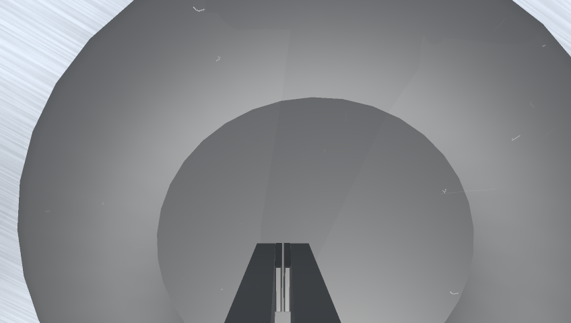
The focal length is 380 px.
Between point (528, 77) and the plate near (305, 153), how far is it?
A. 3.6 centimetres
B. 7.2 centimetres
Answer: B.
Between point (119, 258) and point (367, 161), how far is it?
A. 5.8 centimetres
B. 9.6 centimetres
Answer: B.
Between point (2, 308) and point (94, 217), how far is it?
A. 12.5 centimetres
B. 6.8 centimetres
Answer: B.
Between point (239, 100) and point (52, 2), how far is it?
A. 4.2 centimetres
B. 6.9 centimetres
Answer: B.
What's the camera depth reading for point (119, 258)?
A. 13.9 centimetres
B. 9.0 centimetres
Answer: A.
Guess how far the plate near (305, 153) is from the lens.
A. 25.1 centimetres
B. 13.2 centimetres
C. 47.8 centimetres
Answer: B.
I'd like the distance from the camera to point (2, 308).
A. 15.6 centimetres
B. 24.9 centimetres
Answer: A.
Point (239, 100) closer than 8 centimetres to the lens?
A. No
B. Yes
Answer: A.
